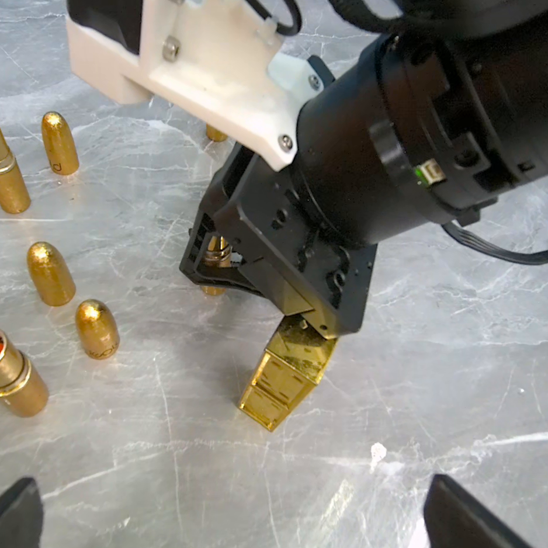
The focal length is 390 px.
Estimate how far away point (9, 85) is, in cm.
31.2
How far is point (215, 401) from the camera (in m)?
0.210
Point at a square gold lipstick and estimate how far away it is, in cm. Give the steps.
Location: (285, 374)
Edges: (260, 359), (312, 390)
Apparent span = sqrt((312 - 260)**2 + (390 - 359)**2) = 61 px
True span ~ 2.3 cm
Distance from the camera = focal length * true span / apparent span = 390 * 2.3 / 61 = 14.7 cm
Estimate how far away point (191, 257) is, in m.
0.205
